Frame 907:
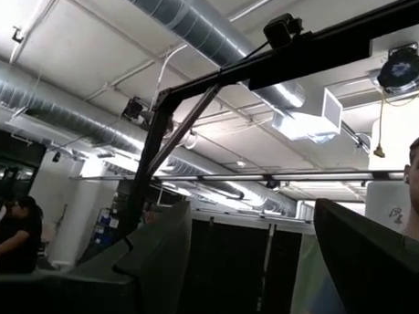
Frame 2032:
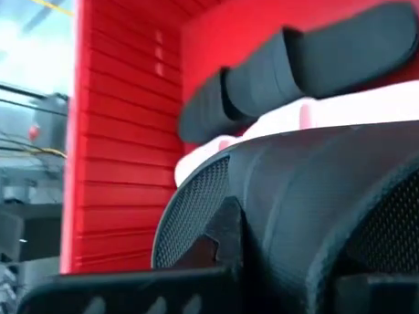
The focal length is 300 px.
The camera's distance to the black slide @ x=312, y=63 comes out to 0.36 m.
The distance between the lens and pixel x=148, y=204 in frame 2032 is 0.45 m.
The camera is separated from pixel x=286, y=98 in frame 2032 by 0.36 m.
